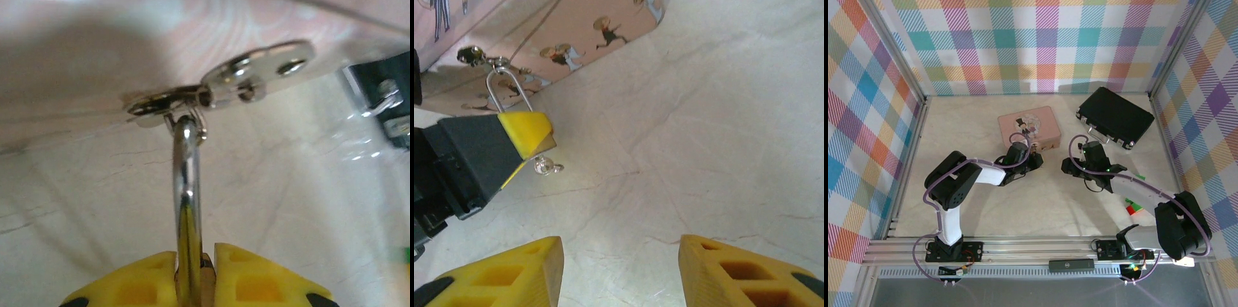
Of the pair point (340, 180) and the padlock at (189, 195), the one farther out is point (340, 180).
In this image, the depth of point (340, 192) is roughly 25 centimeters.
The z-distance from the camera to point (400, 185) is 40 centimeters.
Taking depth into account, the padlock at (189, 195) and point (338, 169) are 22 centimeters apart.
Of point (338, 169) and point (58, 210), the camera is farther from point (338, 169).
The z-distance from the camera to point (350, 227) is 25 centimeters.
